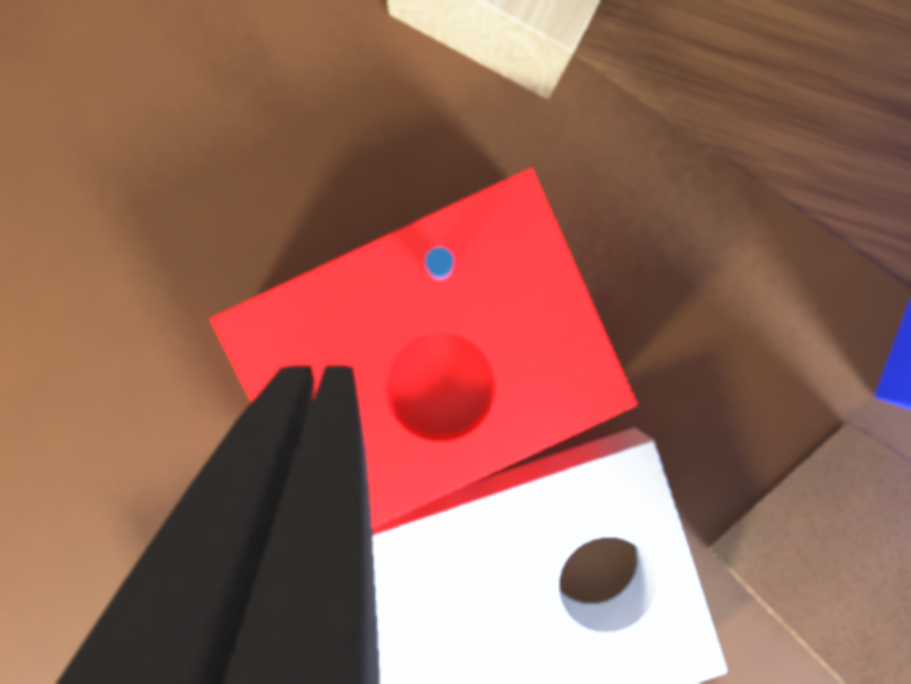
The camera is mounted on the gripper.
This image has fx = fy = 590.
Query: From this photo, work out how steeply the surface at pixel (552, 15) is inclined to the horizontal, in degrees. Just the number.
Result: 0
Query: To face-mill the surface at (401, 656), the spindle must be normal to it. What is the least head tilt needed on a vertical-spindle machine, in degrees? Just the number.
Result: 0
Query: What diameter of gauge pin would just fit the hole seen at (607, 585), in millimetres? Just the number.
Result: 35
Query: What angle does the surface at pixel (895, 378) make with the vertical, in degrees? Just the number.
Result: 0
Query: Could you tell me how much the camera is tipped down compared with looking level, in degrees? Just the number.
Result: 86
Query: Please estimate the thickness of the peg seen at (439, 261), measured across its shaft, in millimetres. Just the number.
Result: 8
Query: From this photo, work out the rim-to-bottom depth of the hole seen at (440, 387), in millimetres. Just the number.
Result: 10
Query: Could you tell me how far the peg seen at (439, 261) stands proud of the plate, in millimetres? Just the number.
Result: 25
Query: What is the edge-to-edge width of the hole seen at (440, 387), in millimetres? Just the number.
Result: 34
